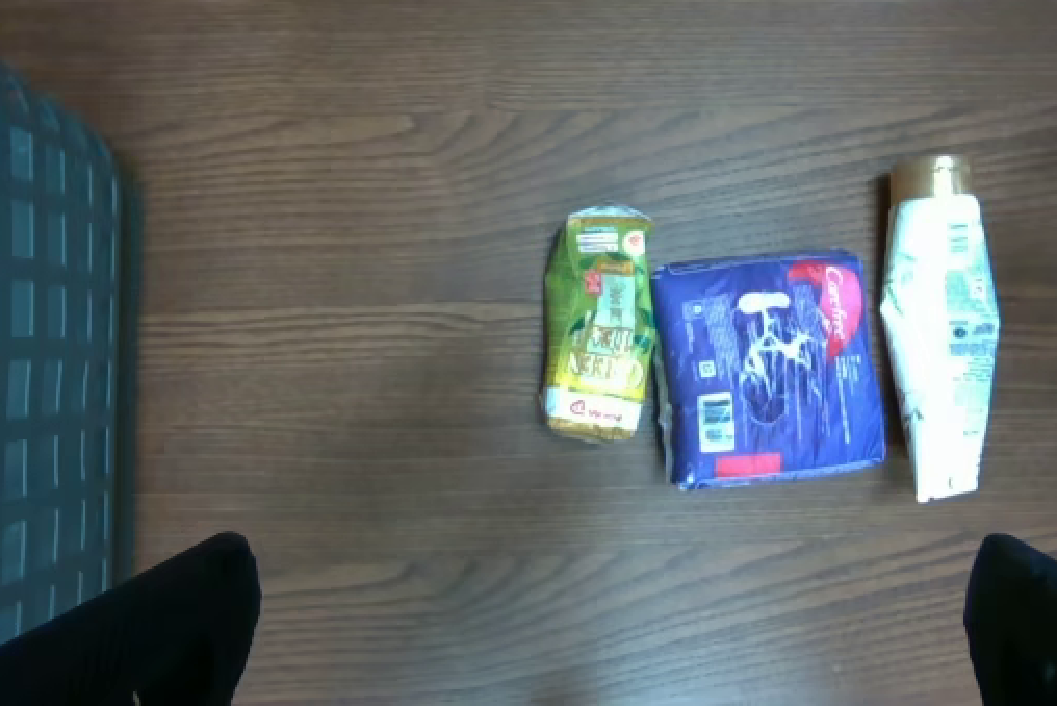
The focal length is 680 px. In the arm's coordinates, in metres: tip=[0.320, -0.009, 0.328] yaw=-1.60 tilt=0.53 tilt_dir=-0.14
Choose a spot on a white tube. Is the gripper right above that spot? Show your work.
White tube: at (937, 307)
Going straight down, the gripper lands at: (563, 427)
Offset right in the image ≈ 0.227 m
Offset up in the image ≈ 0.074 m
Image right, in the arm's axes = (cos(yaw), sin(yaw)) = (cos(-1.60), sin(-1.60)) = (-0.029, -1.000)
Image up, in the arm's axes = (-sin(yaw), cos(yaw)) = (1.000, -0.029)
Move = offset right · image right + offset up · image up = 0.227 · (-0.029, -1.000) + 0.074 · (1.000, -0.029) = (0.067, -0.229) m
New position = tip + move = (0.320, -0.009) + (0.067, -0.229) = (0.387, -0.238) m
Length of the move = √(0.067² + (-0.229)²) = 0.239 m
Lined up (within 0.02 m)? 0.239 ≥ 0.02, so no
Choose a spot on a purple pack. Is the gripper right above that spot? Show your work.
Purple pack: at (770, 415)
Going straight down, the gripper lands at: (563, 427)
Offset right in the image ≈ 0.115 m
Offset up in the image ≈ 0.009 m
Image right, in the arm's axes = (cos(yaw), sin(yaw)) = (cos(-1.60), sin(-1.60)) = (-0.029, -1.000)
Image up, in the arm's axes = (-sin(yaw), cos(yaw)) = (1.000, -0.029)
Move = offset right · image right + offset up · image up = 0.115 · (-0.029, -1.000) + 0.009 · (1.000, -0.029) = (0.006, -0.115) m
New position = tip + move = (0.320, -0.009) + (0.006, -0.115) = (0.326, -0.124) m
Length of the move = √(0.006² + (-0.115)²) = 0.115 m
Lined up (within 0.02 m)? 0.115 ≥ 0.02, so no
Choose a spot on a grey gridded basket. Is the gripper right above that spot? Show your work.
Grey gridded basket: at (36, 213)
Going straight down, the gripper lands at: (563, 427)
Offset right in the image ≈ -0.261 m
Offset up in the image ≈ 0.106 m
Image right, in the arm's axes = (cos(yaw), sin(yaw)) = (cos(-1.60), sin(-1.60)) = (-0.029, -1.000)
Image up, in the arm's axes = (-sin(yaw), cos(yaw)) = (1.000, -0.029)
Move = offset right · image right + offset up · image up = -0.261 · (-0.029, -1.000) + 0.106 · (1.000, -0.029) = (0.114, 0.258) m
New position = tip + move = (0.320, -0.009) + (0.114, 0.258) = (0.434, 0.249) m
Length of the move = √(0.114² + 0.258²) = 0.282 m
Lined up (within 0.02 m)? 0.282 ≥ 0.02, so no
